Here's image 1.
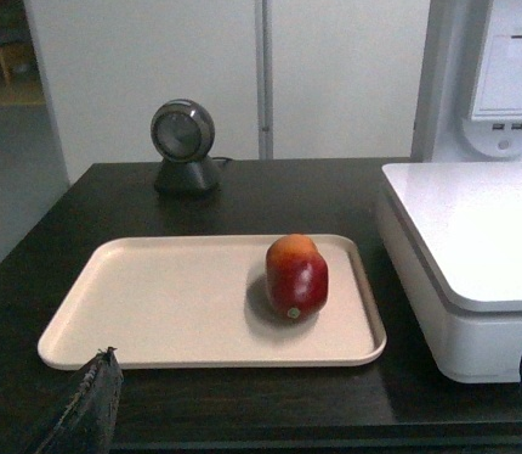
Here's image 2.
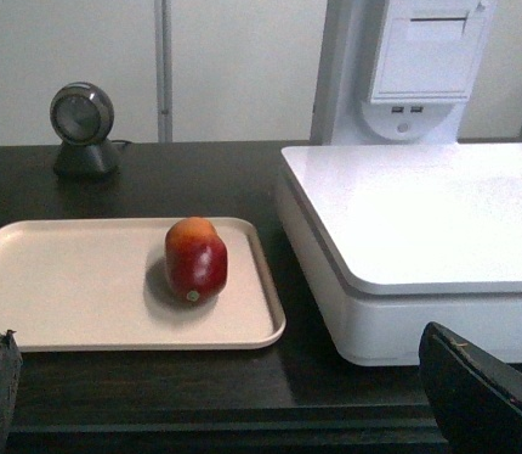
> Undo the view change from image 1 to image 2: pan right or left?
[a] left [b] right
[a] left
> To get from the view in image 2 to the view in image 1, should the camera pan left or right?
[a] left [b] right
[a] left
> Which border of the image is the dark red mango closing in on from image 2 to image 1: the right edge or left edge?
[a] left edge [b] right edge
[b] right edge
